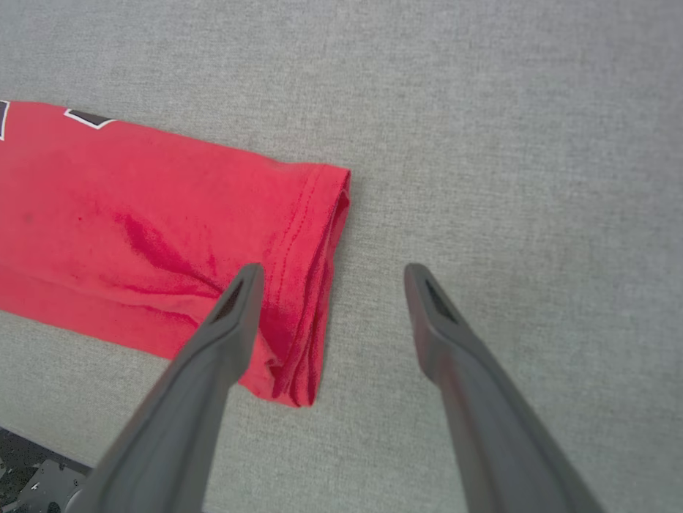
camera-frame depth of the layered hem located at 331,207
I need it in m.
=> About 0.156 m from the camera.
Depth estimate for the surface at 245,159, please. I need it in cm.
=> Its depth is about 17.5 cm.
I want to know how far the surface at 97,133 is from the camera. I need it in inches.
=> Roughly 7.5 in.
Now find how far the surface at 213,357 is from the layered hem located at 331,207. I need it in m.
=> Roughly 0.095 m.
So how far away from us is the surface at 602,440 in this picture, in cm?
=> Estimated at 15.0 cm.
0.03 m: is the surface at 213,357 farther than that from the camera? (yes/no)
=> yes
